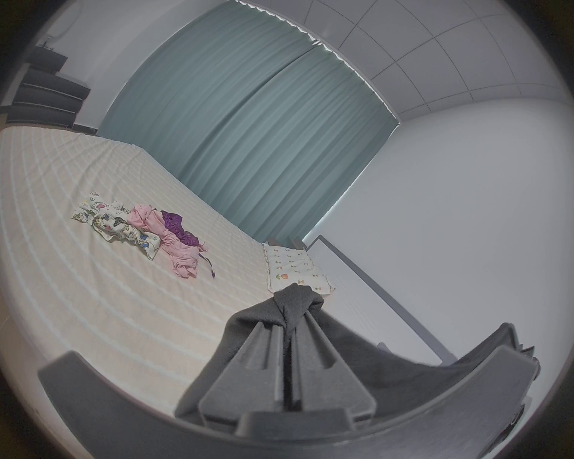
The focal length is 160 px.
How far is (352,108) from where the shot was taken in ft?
5.153

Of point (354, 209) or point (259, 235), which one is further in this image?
point (259, 235)

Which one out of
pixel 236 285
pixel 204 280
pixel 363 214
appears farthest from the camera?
pixel 363 214

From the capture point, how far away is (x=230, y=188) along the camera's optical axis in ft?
5.387

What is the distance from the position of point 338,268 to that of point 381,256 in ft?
1.056

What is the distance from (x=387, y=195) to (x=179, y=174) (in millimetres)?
2101

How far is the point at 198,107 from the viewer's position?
4.286 feet

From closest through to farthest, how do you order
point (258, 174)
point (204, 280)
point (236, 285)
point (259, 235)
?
point (204, 280), point (236, 285), point (258, 174), point (259, 235)

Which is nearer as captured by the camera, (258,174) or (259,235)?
(258,174)

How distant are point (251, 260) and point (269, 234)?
83.8 centimetres

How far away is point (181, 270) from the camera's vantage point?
19.46 inches

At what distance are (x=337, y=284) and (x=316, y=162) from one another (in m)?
1.367

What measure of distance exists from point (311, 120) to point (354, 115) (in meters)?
0.608

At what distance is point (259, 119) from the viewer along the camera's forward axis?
57.96 inches

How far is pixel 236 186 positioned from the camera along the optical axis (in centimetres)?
164.8

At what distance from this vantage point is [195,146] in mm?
1429

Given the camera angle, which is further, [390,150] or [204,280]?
[390,150]

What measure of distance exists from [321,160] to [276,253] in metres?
1.207

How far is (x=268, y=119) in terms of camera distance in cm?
148.7

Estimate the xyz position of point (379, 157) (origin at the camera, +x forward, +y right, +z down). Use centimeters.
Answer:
(166.5, 116.7, -90.1)

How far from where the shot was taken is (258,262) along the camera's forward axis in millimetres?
1101

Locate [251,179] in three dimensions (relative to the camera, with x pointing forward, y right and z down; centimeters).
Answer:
(165.3, -38.7, -55.6)

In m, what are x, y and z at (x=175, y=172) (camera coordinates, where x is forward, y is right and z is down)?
(1.466, -1.254, -0.645)
